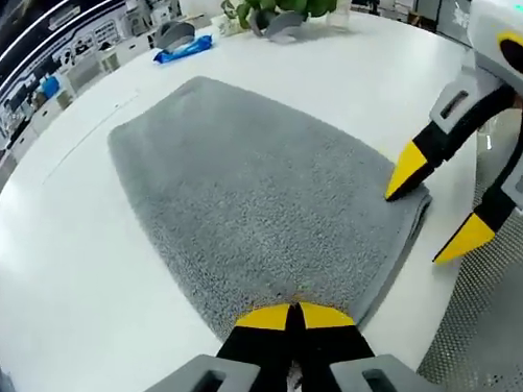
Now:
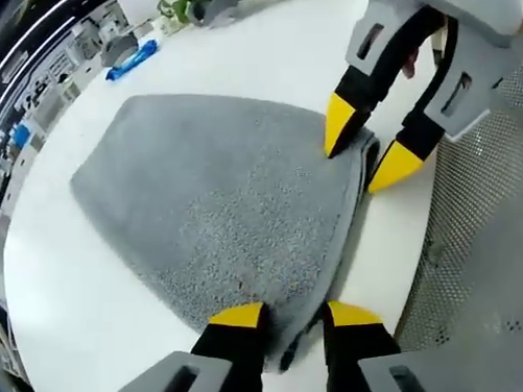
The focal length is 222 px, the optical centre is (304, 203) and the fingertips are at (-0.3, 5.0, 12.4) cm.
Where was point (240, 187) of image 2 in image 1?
[300, 202]
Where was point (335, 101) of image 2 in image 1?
[409, 149]
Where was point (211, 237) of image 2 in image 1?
[259, 242]
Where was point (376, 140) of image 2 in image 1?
[431, 198]
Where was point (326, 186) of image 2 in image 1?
[379, 226]
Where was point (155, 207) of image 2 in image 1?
[202, 193]
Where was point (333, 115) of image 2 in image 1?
[404, 162]
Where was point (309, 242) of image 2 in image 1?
[354, 274]
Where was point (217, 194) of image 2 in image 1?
[276, 202]
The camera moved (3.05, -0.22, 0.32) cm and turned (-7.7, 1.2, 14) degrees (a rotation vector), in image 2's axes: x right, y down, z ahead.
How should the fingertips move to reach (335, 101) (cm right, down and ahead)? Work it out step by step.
In image 1: (409, 149)
Lens distortion: too large to triangulate
Depth: about 13.2 cm
Right of the camera: about 2.0 cm
Down from the camera: about -6.6 cm
Offset = (right, down, depth) - fingertips = (2.0, -6.6, 13.2) - (-0.3, 5.0, 12.4) = (2.3, -11.6, 0.8) cm
Between the fingers? no
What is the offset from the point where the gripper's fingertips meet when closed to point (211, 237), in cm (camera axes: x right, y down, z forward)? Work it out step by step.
In image 1: (259, 242)
Lens distortion: too large to triangulate
Depth: about 13.6 cm
Right of the camera: about -6.1 cm
Down from the camera: about 2.2 cm
Offset = (right, down, depth) - fingertips = (-6.1, 2.2, 13.6) - (-0.3, 5.0, 12.4) = (-5.8, -2.8, 1.2) cm
Between the fingers? no
